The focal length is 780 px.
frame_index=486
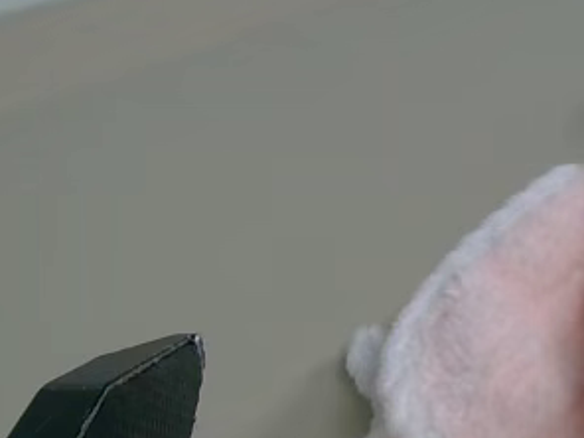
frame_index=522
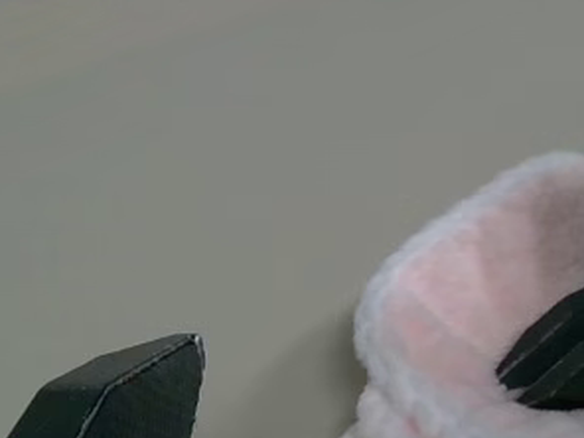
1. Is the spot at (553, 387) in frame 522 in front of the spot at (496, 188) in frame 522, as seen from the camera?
Yes.
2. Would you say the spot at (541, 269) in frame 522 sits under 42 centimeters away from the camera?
Yes.
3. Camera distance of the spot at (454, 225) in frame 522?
21.8 centimeters.
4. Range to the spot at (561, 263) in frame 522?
21.1 centimeters.
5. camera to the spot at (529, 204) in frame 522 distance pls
22.0 centimeters.
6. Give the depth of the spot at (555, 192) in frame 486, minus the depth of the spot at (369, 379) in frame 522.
4.7 centimeters.
